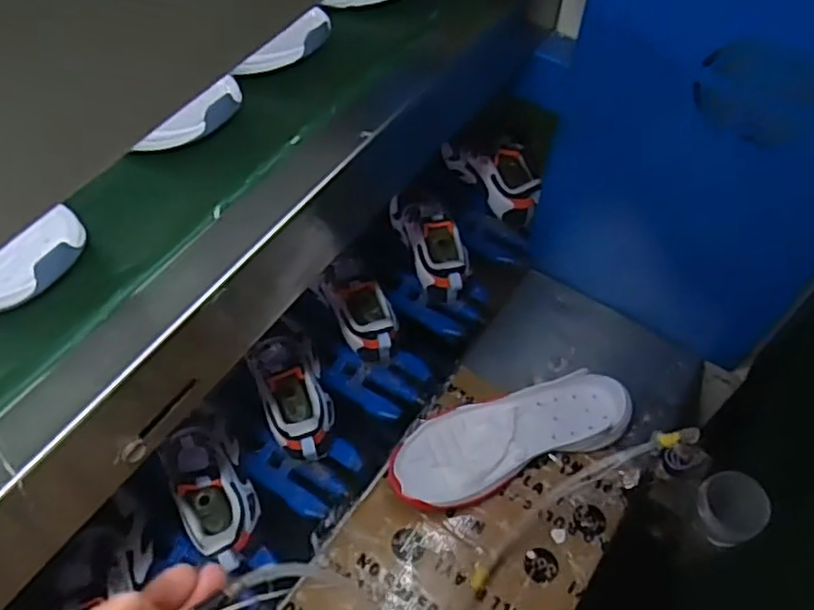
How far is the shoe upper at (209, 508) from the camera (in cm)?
66.2
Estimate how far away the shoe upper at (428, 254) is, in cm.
82.5
